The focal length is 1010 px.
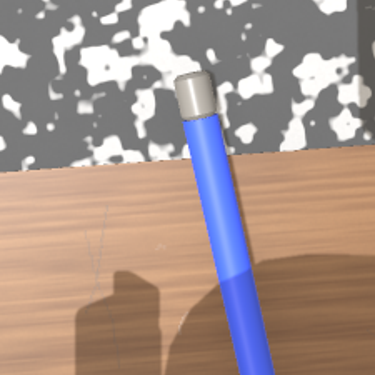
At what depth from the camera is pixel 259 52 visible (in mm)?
235

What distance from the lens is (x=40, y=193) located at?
0.238 metres

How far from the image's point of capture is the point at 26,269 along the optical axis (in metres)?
0.240

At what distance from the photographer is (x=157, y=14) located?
233 mm

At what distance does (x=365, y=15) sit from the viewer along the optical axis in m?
0.234

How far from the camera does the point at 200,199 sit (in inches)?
9.20

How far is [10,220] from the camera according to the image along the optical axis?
238mm

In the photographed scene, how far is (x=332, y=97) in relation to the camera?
23.7 centimetres
